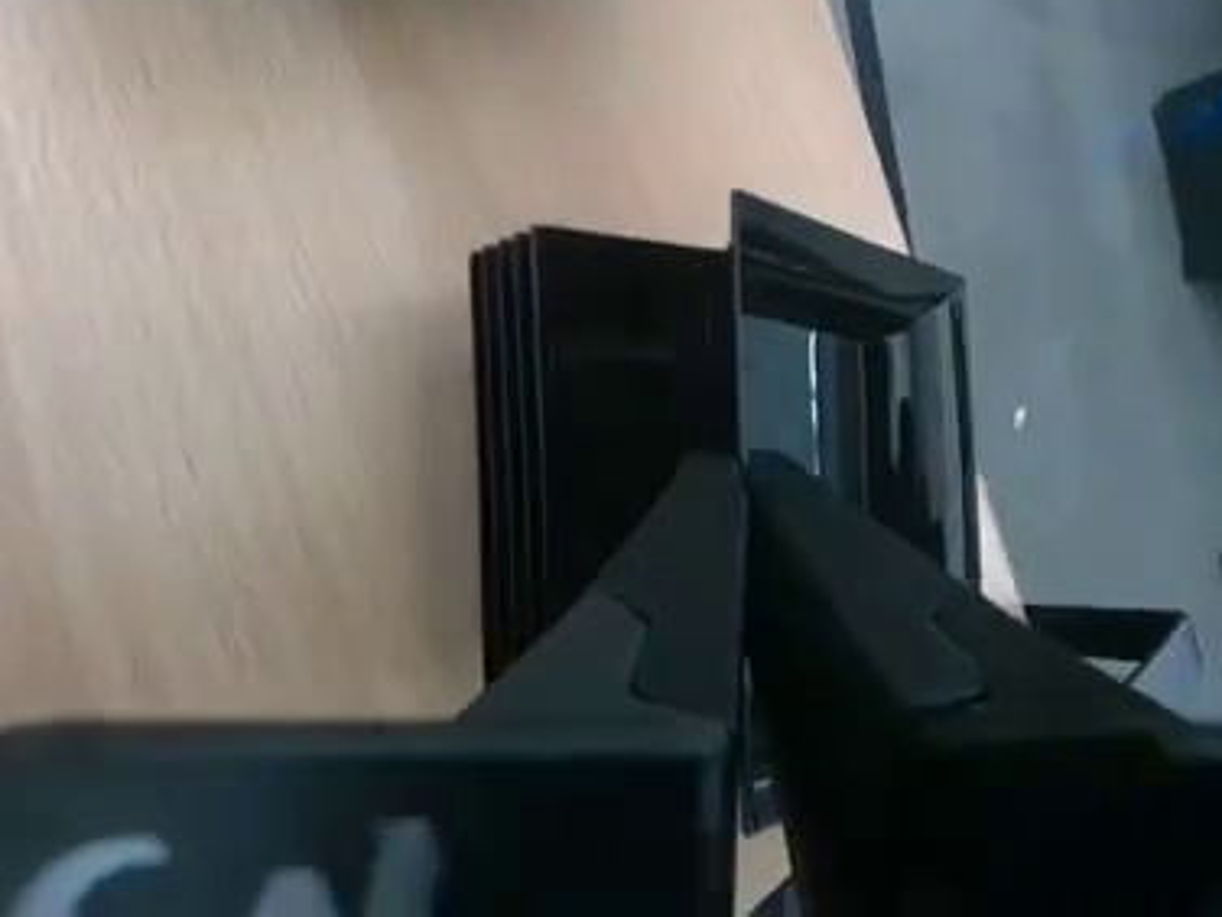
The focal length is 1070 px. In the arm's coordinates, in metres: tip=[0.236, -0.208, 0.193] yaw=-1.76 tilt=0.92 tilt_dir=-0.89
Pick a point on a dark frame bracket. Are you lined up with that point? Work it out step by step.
Dark frame bracket: pixel (609, 411)
Spot straight below the gripper: (480, 539)
Offset right in the picture ≈ 0.002 m
Offset up in the picture ≈ 0.014 m
Picture right, in the arm's axes = (cos(yaw), sin(yaw)) = (cos(-1.76), sin(-1.76)) = (-0.188, -0.982)
Picture up, in the arm's axes = (-sin(yaw), cos(yaw)) = (0.982, -0.188)
Move = offset right × picture right + offset up × picture up = 0.002 × (-0.188, -0.982) + 0.014 × (0.982, -0.188) = (0.013, -0.005) m
Target = tip + move = (0.236, -0.208) + (0.013, -0.005) = (0.249, -0.213) m
Distance to move = √(0.013² + (-0.005)²) = 0.014 m
Lined up (within 0.02 m)? 0.014 < 0.02, so yes
